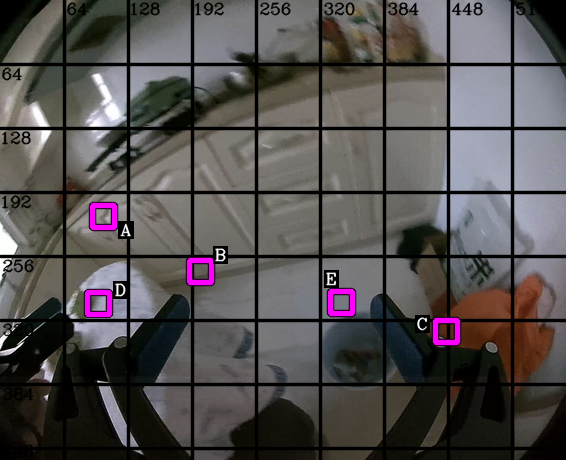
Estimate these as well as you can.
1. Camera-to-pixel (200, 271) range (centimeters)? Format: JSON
{"estimate_cm": 110.0}
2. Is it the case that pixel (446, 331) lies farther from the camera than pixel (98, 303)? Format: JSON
{"estimate": true}
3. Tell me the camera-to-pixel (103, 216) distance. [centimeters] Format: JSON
{"estimate_cm": 79.3}
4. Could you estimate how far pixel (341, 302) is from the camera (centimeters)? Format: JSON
{"estimate_cm": 86.2}
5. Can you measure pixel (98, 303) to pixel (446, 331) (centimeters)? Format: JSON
{"estimate_cm": 78.9}
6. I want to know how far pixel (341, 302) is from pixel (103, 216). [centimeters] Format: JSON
{"estimate_cm": 115.8}
